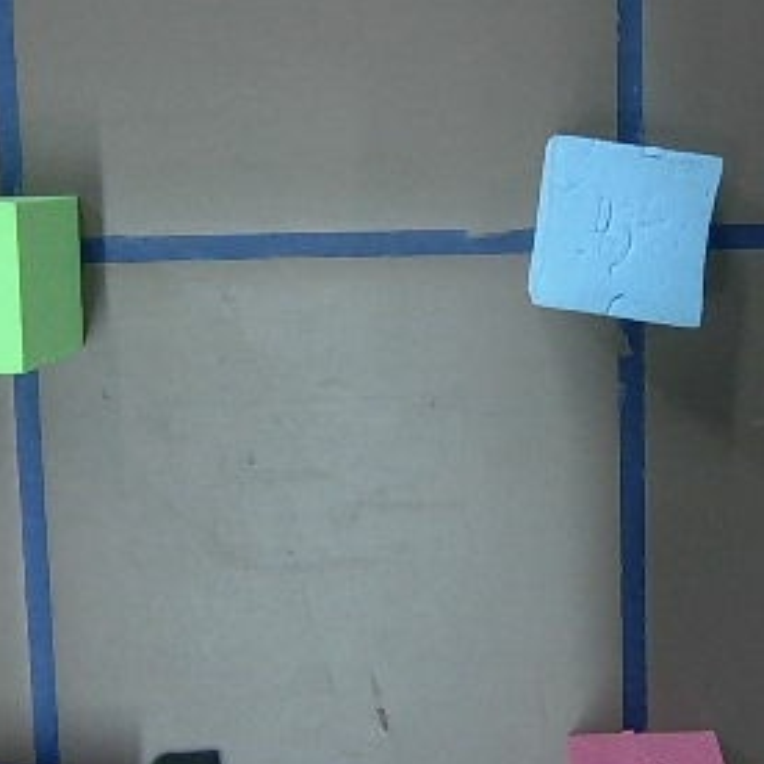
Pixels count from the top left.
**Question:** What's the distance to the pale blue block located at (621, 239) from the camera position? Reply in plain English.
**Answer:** From the lens, the pale blue block located at (621, 239) is about 0.440 meters away.

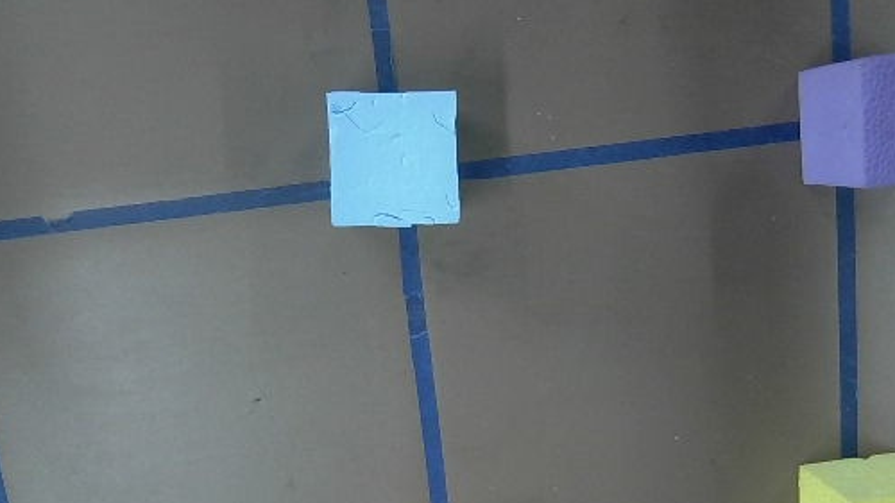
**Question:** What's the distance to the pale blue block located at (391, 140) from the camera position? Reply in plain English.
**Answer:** From the lens, the pale blue block located at (391, 140) is about 0.379 meters away.

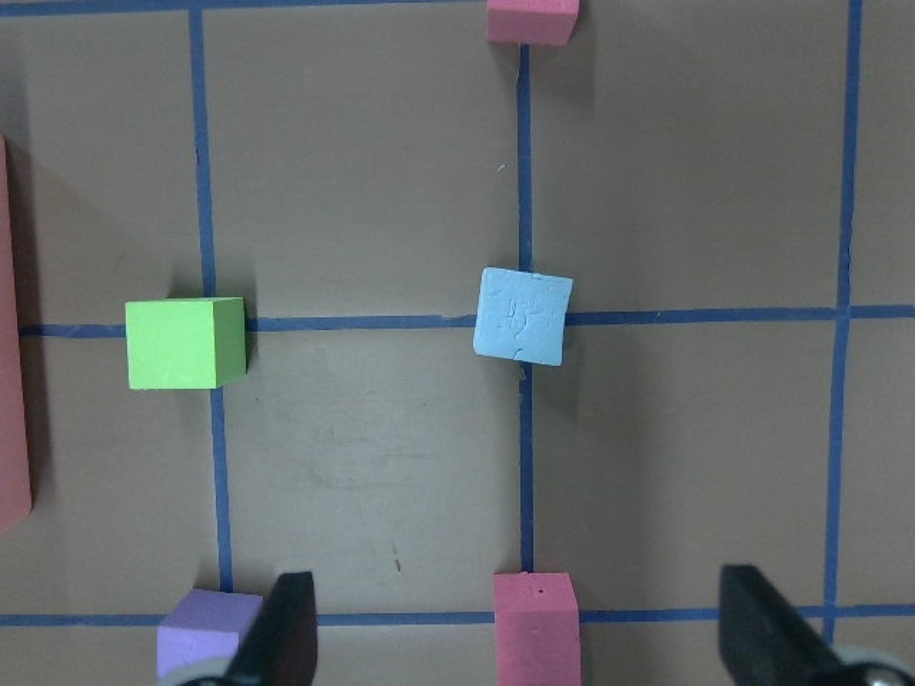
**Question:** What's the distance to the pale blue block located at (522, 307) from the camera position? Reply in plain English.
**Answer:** From the lens, the pale blue block located at (522, 307) is about 0.445 meters away.

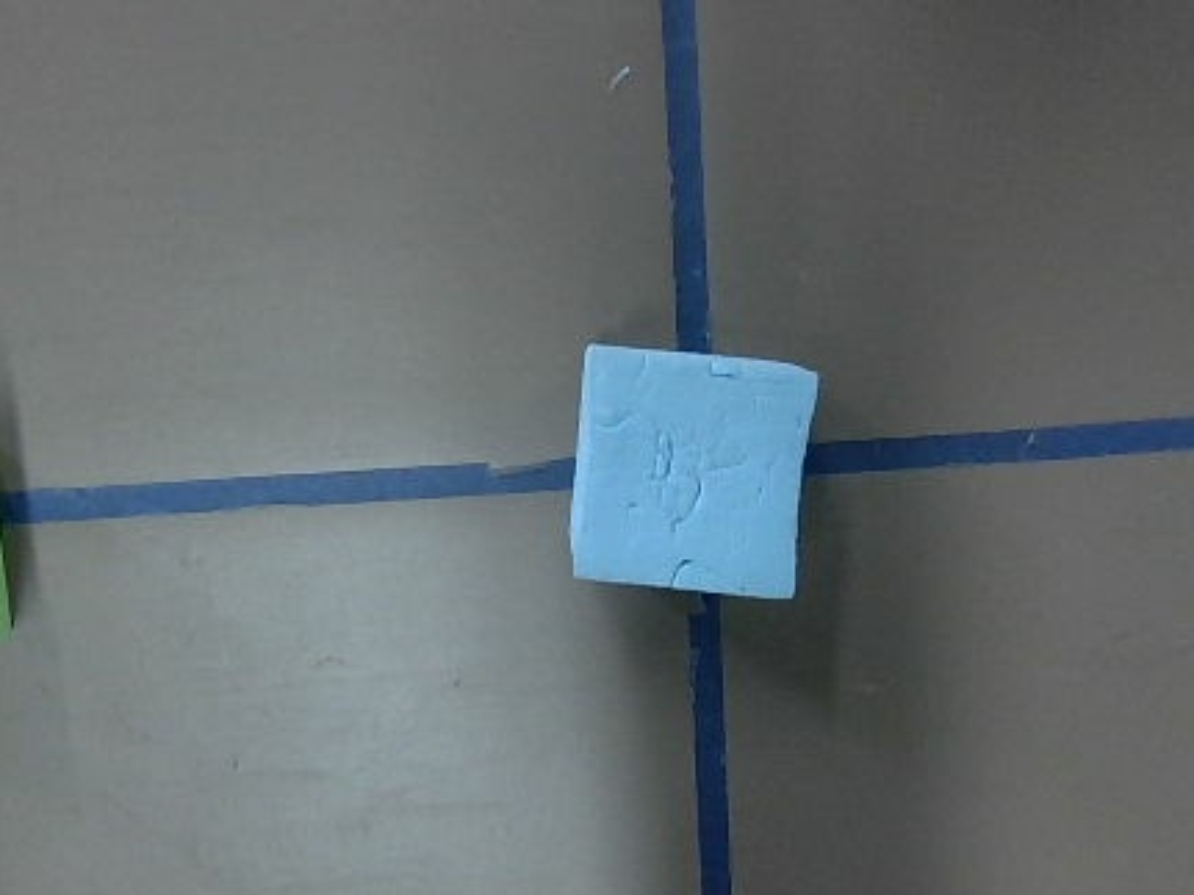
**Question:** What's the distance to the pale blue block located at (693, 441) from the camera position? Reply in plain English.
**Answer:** From the lens, the pale blue block located at (693, 441) is about 0.331 meters away.

